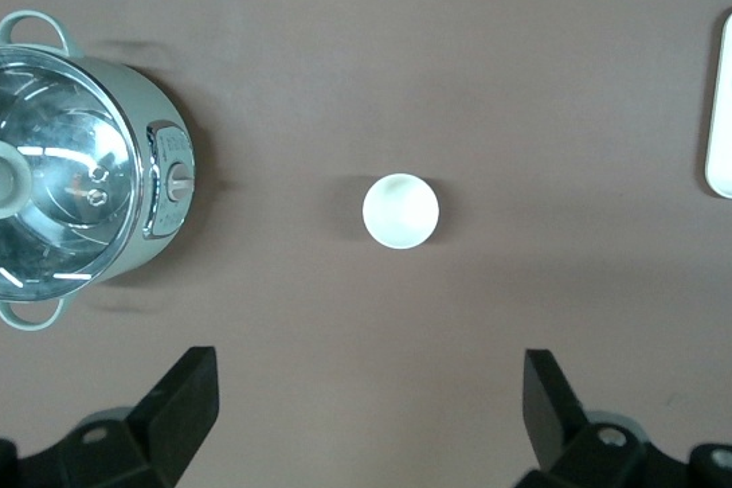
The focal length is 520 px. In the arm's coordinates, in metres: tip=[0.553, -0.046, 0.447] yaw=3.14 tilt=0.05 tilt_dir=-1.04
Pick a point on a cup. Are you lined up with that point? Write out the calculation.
Cup: at (400, 205)
Where the gripper would land: (403, 222)
Gap right in the picture: about -0.002 m
Gap up in the picture: about 0.018 m
Picture right, in the arm's axes = (cos(yaw), sin(yaw)) = (cos(3.14), sin(3.14)) = (-1.000, 0.002)
Picture up, in the arm's axes = (-sin(yaw), cos(yaw)) = (-0.002, -1.000)
Move = gap right * picture right + gap up * picture up = -0.002 * (-1.000, 0.002) + 0.018 * (-0.002, -1.000) = (0.002, -0.018) m
Target = tip + move = (0.553, -0.046) + (0.002, -0.018) = (0.555, -0.064) m
Length of the move = sqrt(0.002^2 + (-0.018)^2) = 0.018 m
Lined up (within 0.02 m)? 0.018 < 0.02, so yes
